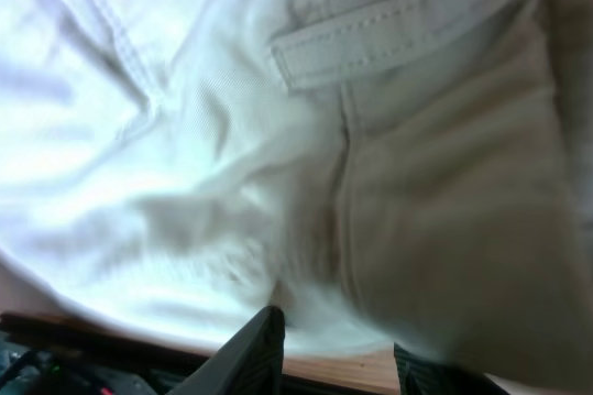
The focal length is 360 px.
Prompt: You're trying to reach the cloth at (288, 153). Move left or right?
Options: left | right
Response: left

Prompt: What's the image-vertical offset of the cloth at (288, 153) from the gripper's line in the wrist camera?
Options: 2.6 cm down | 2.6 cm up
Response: 2.6 cm up

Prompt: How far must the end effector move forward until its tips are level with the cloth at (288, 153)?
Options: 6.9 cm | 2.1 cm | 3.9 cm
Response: 6.9 cm

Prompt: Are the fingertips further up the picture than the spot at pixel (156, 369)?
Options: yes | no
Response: yes

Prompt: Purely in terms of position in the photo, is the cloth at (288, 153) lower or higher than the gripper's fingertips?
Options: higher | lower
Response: higher

